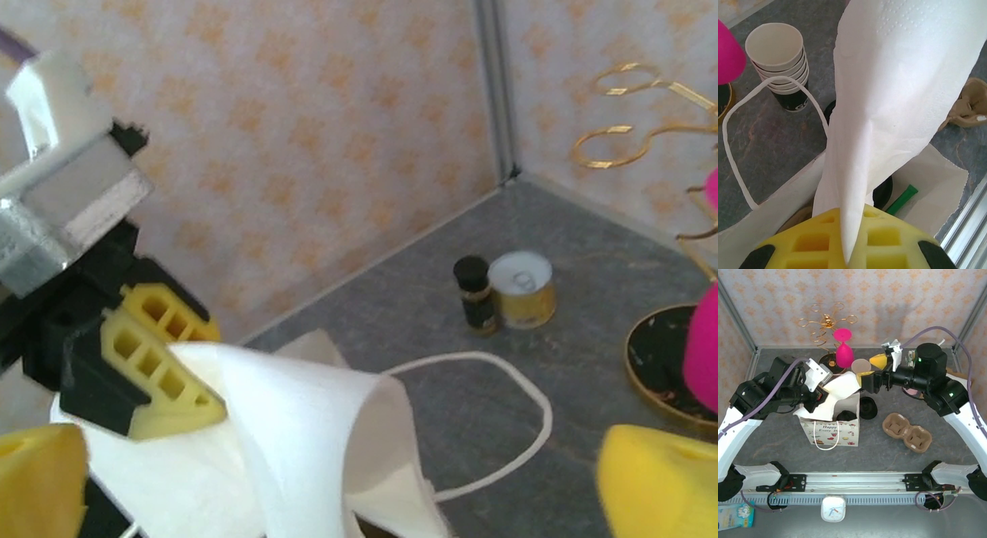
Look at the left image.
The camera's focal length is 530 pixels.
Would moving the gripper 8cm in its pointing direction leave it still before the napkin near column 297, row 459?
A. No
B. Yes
A.
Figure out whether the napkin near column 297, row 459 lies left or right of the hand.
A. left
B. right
A.
